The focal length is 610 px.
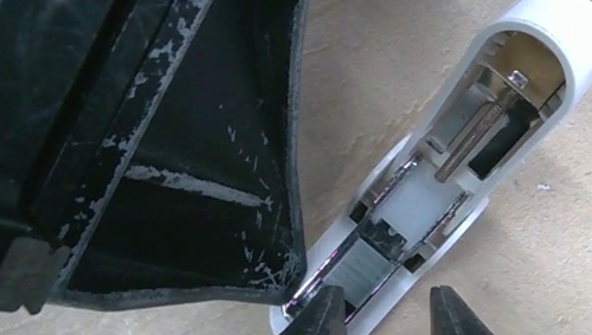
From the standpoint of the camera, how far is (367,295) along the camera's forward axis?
15.0 cm

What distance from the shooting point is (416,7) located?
0.178 metres

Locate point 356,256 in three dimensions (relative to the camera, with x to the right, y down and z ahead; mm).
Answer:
(15, 22, 150)

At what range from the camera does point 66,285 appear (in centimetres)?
9.3

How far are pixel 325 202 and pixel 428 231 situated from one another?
0.035 meters

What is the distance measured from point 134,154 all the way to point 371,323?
0.085 m

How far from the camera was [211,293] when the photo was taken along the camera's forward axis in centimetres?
13.0

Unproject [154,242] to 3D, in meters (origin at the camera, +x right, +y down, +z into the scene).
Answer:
(-0.026, 0.014, 0.117)

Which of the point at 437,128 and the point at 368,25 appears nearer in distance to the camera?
the point at 437,128

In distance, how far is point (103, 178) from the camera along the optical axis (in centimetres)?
8.8

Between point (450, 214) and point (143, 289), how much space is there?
7.7 cm

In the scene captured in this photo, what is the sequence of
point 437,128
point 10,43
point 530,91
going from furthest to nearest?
point 437,128 > point 530,91 > point 10,43

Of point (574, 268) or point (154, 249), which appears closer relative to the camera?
point (154, 249)

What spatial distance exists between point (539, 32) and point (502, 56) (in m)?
0.011

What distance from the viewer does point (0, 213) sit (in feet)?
0.225

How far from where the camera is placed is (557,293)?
0.159 metres

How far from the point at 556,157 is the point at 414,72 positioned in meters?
0.048

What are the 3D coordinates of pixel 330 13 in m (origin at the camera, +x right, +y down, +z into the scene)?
(0.011, -0.044, 0.182)

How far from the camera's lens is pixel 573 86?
0.100m

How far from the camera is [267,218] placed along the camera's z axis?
137 mm

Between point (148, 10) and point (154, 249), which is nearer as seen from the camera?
point (148, 10)

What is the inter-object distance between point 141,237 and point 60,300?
2.4 centimetres

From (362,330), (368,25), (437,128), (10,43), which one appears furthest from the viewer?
(368,25)
